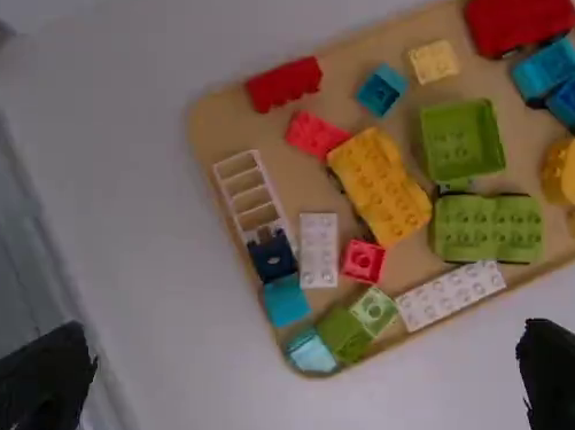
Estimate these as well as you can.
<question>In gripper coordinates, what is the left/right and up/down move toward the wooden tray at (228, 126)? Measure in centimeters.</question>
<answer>7 centimeters to the left, then 6 centimeters down.</answer>
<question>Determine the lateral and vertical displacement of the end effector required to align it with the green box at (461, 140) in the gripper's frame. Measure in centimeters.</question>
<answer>The sideways and vertical offset from the gripper's axis to the green box at (461, 140) is 14 centimeters to the right and 6 centimeters down.</answer>
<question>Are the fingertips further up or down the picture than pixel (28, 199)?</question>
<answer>The fingertips are further down in the picture.</answer>
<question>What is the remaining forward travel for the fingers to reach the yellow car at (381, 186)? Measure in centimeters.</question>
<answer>Approximately 27 centimeters.</answer>
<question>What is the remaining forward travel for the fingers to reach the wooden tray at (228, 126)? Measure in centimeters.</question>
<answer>Approximately 31 centimeters.</answer>
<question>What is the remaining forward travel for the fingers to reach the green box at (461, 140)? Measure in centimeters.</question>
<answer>Approximately 30 centimeters.</answer>
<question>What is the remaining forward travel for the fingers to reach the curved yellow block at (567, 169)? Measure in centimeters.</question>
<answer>Approximately 28 centimeters.</answer>
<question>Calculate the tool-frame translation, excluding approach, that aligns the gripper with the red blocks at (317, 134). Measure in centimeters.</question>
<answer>1 centimeter to the right, then 6 centimeters down.</answer>
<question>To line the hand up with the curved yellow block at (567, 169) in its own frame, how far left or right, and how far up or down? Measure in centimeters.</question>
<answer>23 centimeters to the right, then 8 centimeters down.</answer>
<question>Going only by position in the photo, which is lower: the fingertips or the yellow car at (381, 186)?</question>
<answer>In the photo, the fingertips appear lower than the yellow car at (381, 186).</answer>
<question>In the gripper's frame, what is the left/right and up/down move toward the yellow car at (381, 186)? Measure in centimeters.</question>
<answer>It's 6 centimeters to the right and 10 centimeters down.</answer>
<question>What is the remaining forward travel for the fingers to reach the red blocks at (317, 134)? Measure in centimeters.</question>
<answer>Approximately 30 centimeters.</answer>
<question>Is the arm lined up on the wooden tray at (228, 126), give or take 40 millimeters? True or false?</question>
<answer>False.</answer>
